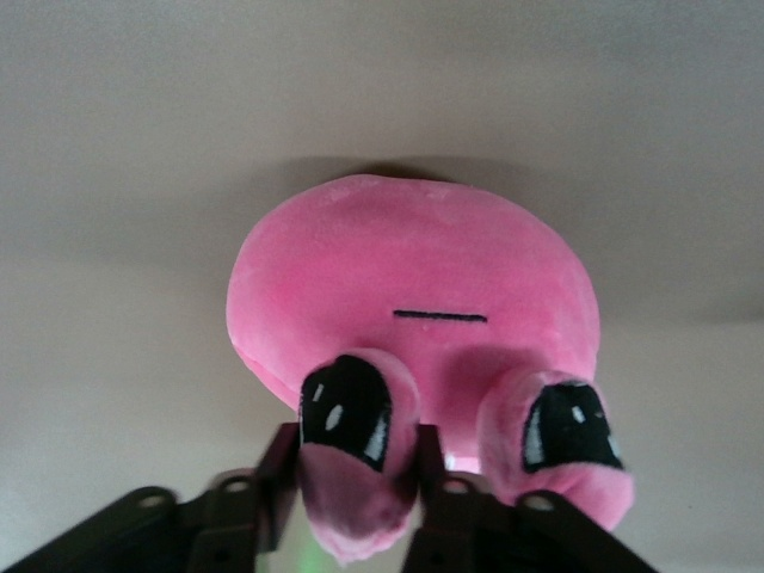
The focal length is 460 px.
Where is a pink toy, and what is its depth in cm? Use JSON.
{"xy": [396, 303], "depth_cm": 17.8}
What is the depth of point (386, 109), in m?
0.253
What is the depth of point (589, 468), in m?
0.138
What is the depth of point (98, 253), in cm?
30.2
